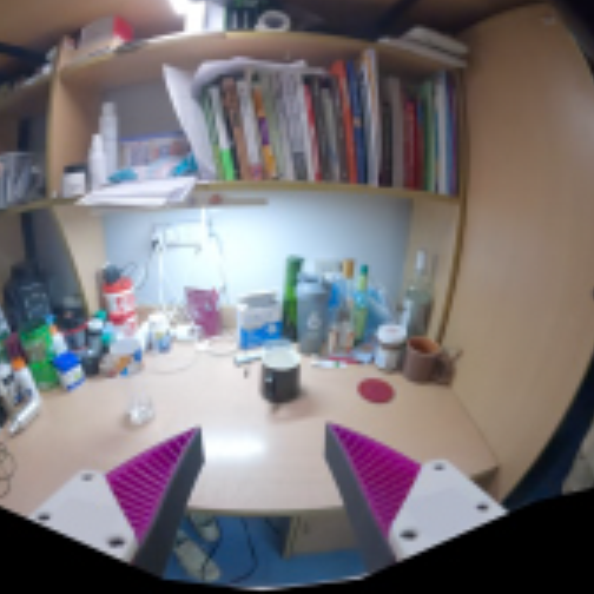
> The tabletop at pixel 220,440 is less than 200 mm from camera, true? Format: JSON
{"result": false}
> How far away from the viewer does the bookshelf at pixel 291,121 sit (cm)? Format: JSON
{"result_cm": 61.0}
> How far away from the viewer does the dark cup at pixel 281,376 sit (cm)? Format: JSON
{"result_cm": 66.4}
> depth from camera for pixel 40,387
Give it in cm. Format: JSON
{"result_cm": 58.2}
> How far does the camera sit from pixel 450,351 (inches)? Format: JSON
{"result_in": 29.7}
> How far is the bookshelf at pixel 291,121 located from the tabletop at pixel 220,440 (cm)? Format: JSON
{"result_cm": 69.6}
